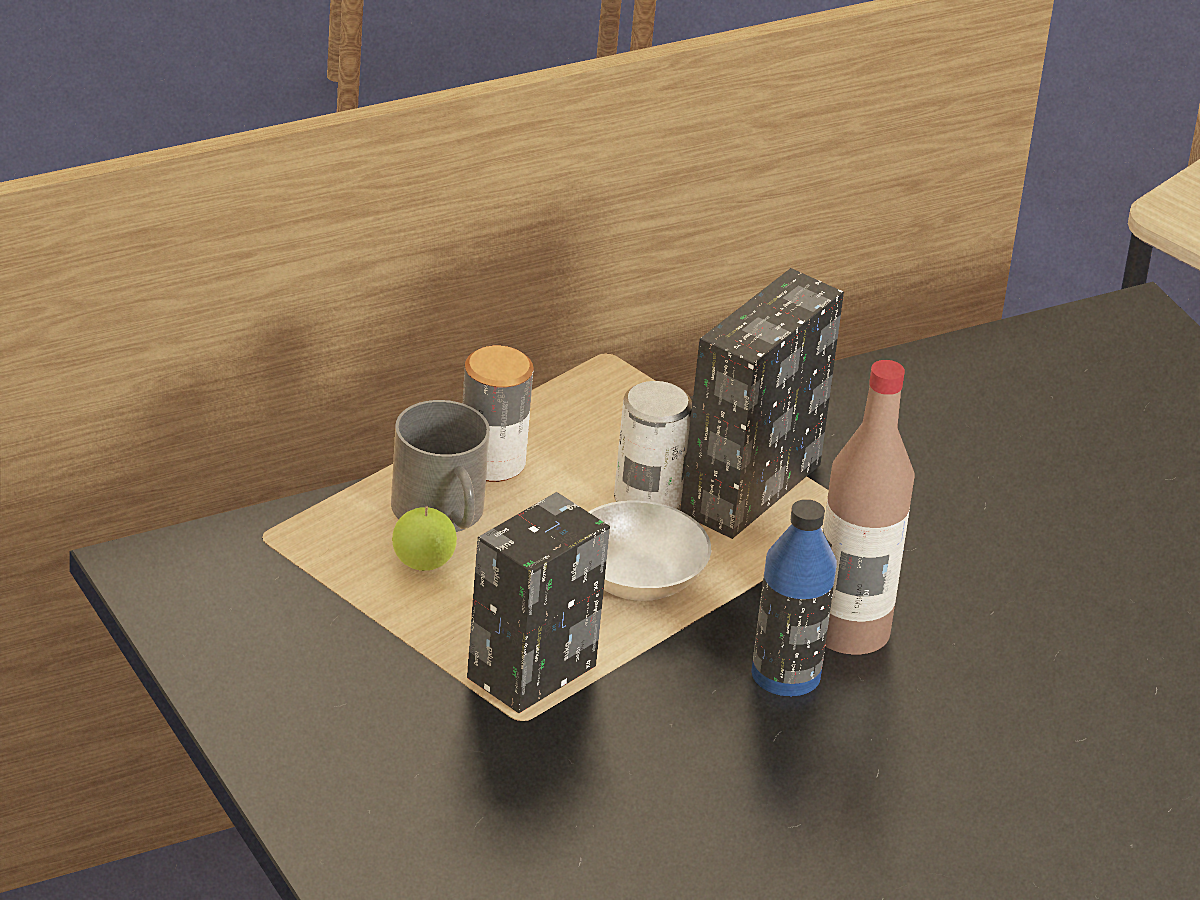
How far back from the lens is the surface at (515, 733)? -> 12.4 feet
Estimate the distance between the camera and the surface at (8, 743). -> 14.5 feet
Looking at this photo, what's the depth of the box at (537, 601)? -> 12.3 feet
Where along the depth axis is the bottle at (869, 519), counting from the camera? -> 12.5 feet
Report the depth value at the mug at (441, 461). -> 13.0 feet
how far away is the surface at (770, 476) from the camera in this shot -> 13.3 feet
